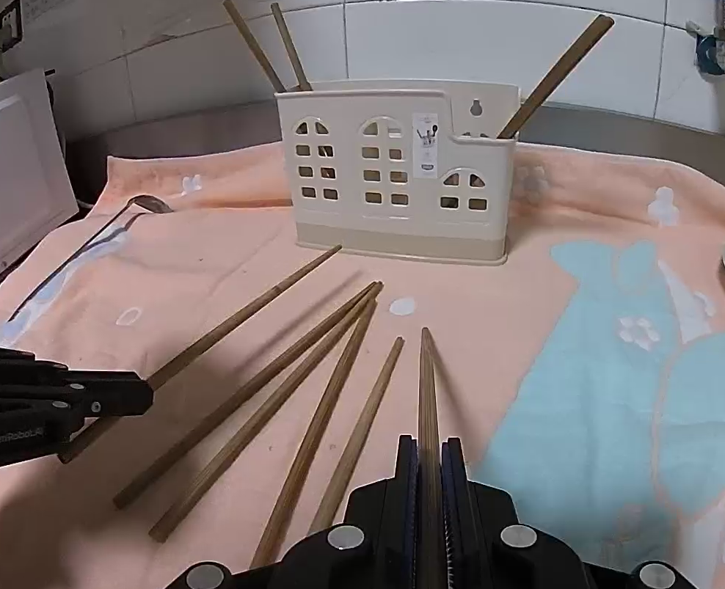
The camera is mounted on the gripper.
Question: How far does the camera sit from the surface at <680, 220> in centimetres? Just the number.
Answer: 38.4

Question: How far does the camera sit from the surface at <483, 502> in centimetres? Just the number.
Answer: 8.5

Question: How far does the camera sit from the surface at <338, 277> in centimetres? Just the number.
Answer: 36.6

Question: How far does the camera sit from the surface at <408, 566> in centimetres? Just the number.
Answer: 6.8

Question: How far does the camera sit from the surface at <280, 197> in centimetres? Just the number.
Answer: 49.5

Question: How far does the camera sit from the surface at <385, 241> in centimetres? Just the number.
Answer: 38.1

Question: How far from the camera would you say the surface at <204, 4> is in centimetres? Just the number.
Answer: 44.9

